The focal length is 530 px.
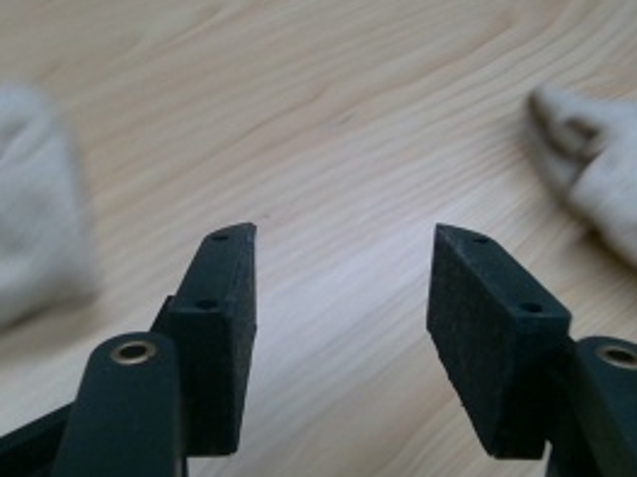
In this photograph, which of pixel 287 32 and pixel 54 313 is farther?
pixel 287 32

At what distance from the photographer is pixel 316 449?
15.0cm

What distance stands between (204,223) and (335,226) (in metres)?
0.049

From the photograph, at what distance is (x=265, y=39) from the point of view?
10.67 inches

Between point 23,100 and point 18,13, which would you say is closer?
point 23,100

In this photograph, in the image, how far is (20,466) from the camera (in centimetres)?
6.0

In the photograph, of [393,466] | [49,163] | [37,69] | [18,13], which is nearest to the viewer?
[393,466]

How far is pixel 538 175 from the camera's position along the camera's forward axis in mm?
223

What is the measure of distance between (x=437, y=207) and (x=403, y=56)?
100mm

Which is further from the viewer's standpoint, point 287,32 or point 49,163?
point 287,32

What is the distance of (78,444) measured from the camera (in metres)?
0.052

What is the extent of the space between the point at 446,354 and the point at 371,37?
220mm

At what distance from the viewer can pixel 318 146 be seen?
8.86 inches

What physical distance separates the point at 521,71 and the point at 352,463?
0.687ft

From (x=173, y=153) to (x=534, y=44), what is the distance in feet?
0.649

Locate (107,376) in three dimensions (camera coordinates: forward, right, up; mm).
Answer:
(62, -25, -17)

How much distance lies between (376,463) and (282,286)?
0.210 feet

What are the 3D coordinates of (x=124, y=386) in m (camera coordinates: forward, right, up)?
(0.061, -0.023, -0.017)

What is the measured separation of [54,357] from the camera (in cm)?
16.1

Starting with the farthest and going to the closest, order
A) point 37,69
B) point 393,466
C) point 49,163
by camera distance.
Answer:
point 37,69 > point 49,163 > point 393,466

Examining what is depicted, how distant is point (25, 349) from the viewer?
161mm

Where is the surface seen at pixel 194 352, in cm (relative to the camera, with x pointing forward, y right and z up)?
(7.3, -1.7, -1.6)

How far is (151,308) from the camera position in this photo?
0.173m
